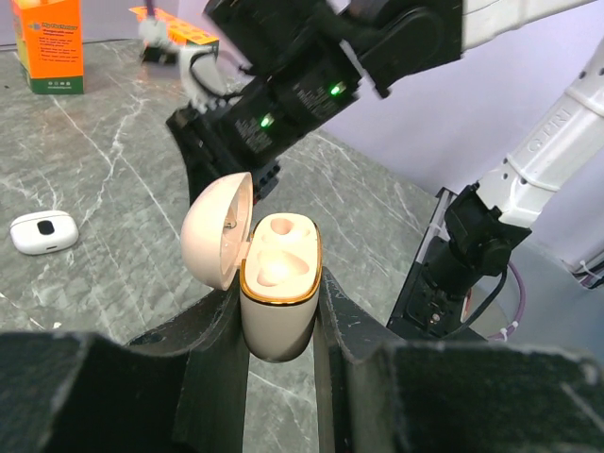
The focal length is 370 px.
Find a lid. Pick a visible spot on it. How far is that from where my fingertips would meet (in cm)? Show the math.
Where the fingertips would meet: at (286, 272), depth ≈ 14.9 cm
Lid: at (219, 231), depth ≈ 10.0 cm
Ahead = object depth - fingertip depth = 10.0 - 14.9 = -4.9 cm
Right of the fingertips ≈ -1.6 cm
Down from the fingertips ≈ -1.7 cm
Distance = √(ahead² + right² + down²) = √((-4.9)² + (-1.6)² + (-1.7)²) = 5.4 cm
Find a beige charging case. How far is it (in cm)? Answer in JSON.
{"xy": [278, 307], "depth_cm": 9.7}
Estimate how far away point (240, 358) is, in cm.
10.4
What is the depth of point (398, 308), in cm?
46.6
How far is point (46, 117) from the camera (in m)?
0.499
